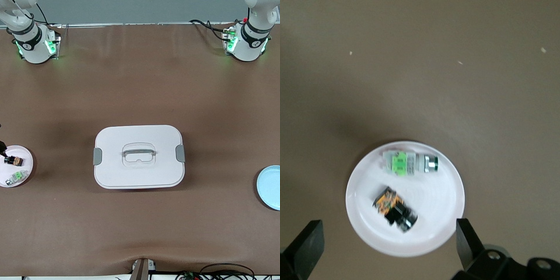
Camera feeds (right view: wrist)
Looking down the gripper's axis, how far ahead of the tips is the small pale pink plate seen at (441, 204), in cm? Approximately 19.2 centimetres
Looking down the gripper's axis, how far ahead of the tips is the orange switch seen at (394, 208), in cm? Approximately 16.8 centimetres
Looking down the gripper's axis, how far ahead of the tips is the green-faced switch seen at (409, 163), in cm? Approximately 16.8 centimetres
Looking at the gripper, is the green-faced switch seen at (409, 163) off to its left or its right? Right
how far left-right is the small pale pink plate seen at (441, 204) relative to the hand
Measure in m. Right 0.072 metres
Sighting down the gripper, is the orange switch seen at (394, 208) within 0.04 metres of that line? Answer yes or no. No
